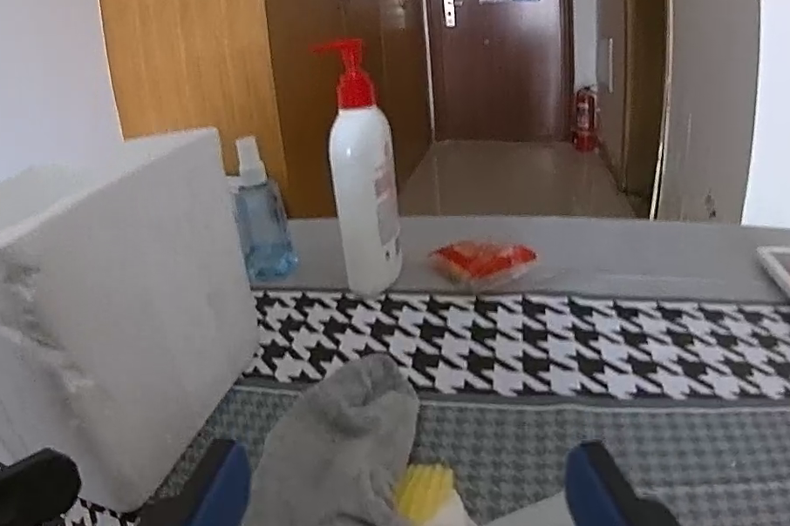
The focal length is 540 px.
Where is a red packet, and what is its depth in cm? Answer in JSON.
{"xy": [483, 258], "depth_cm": 41.9}
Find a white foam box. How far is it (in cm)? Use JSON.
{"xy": [91, 307], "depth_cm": 21.2}
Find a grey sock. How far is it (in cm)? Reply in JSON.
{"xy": [337, 488], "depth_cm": 21.8}
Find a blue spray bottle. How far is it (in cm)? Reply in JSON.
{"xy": [259, 225], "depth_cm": 44.9}
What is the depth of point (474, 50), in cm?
345.6
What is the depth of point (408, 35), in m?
2.977
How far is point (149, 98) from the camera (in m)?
1.438
